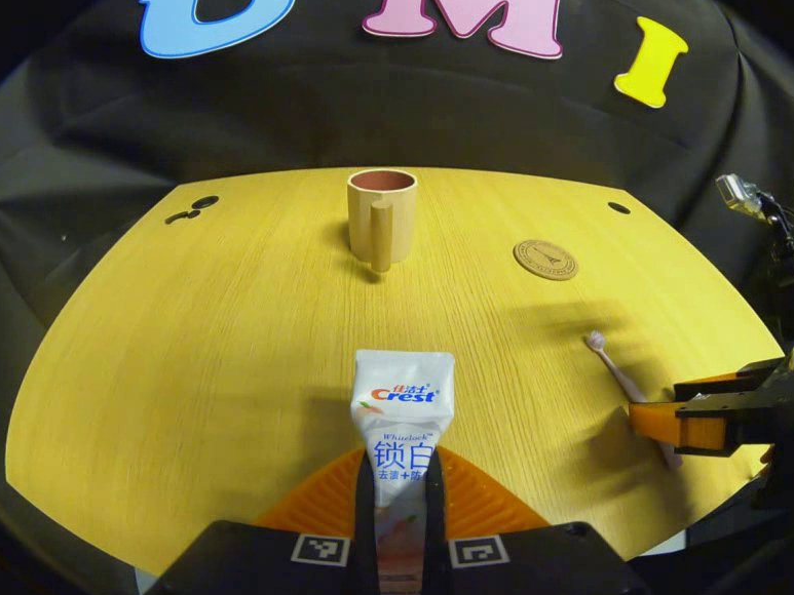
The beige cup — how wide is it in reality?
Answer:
Something like 2.8 inches.
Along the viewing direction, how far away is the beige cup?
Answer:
The beige cup sits about 14.1 inches away.
